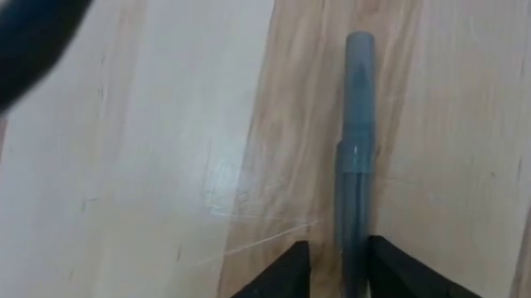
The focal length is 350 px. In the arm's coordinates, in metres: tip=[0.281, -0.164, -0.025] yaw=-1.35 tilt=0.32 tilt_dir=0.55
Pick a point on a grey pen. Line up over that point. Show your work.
Grey pen: pixel (355, 157)
Where the gripper would land: (343, 257)
Error right in the picture ~ 0.004 m
Error up in the picture ~ 0.031 m
Picture right, in the arm's axes = (cos(yaw), sin(yaw)) = (cos(-1.35), sin(-1.35)) = (0.219, -0.976)
Picture up, in the arm's axes = (-sin(yaw), cos(yaw)) = (0.976, 0.219)
Move = error right * picture right + error up * picture up = 0.004 * (0.219, -0.976) + 0.031 * (0.976, 0.219) = (0.031, 0.003) m
Goal = tip + move = (0.281, -0.164) + (0.031, 0.003) = (0.312, -0.161) m
Distance to move = sqrt(0.031**2 + 0.003**2) = 0.031 m
Lined up before the move (within 0.02 m)? 0.031 >= 0.02, so no
